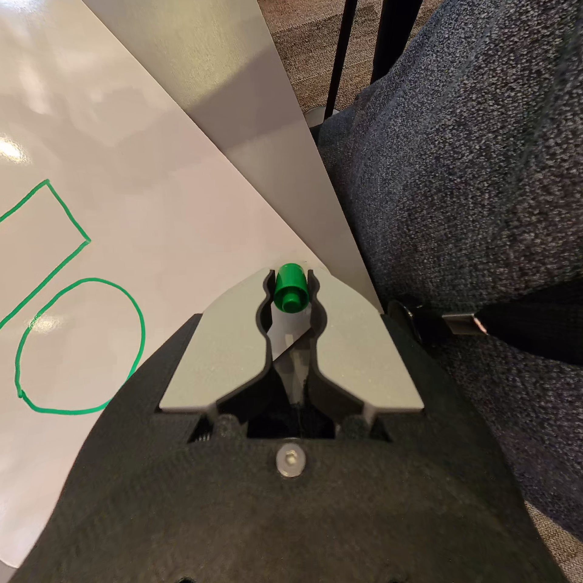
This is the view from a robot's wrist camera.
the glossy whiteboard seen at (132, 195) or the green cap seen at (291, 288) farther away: The glossy whiteboard
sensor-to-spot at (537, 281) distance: 77 mm
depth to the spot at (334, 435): 136 mm
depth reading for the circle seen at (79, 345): 140 mm
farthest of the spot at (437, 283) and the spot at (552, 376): The spot at (437, 283)
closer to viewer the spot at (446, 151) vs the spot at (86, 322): The spot at (446, 151)
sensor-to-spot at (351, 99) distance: 1016 mm
